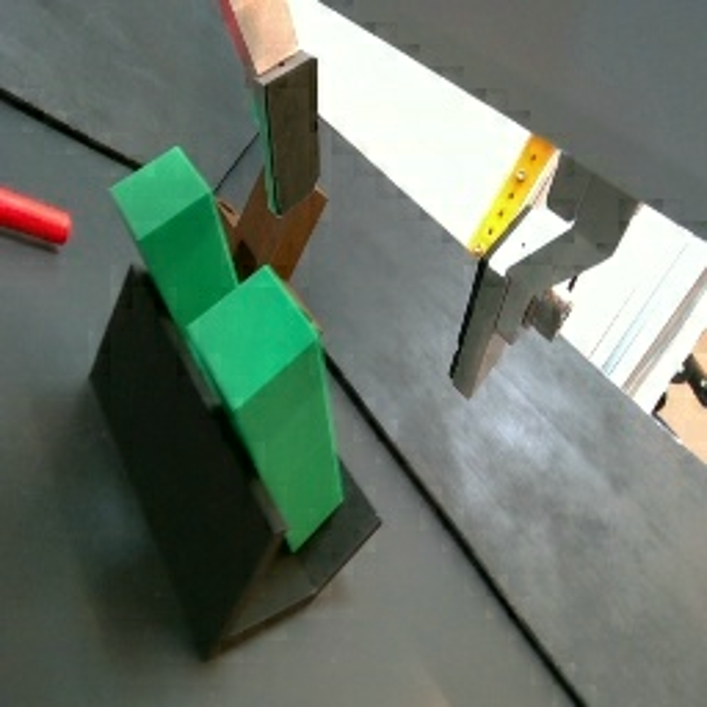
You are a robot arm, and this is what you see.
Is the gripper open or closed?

Open

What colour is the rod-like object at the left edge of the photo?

Red

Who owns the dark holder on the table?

Can't tell from the photo

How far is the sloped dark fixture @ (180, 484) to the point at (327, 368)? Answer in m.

0.262

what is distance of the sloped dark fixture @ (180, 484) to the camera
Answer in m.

0.161

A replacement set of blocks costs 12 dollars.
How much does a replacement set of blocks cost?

12 dollars

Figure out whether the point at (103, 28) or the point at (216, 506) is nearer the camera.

point at (216, 506)

